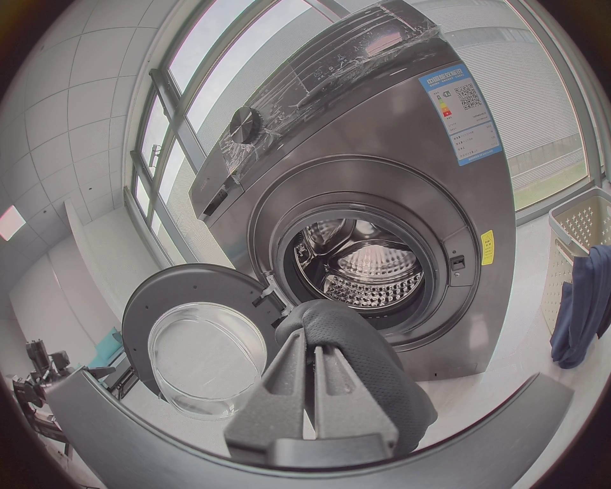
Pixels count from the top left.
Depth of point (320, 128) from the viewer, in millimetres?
184
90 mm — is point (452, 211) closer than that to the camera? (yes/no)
no
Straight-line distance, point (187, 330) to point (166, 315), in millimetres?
61
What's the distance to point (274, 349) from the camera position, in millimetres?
383
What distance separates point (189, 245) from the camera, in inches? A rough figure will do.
88
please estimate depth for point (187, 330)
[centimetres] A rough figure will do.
29
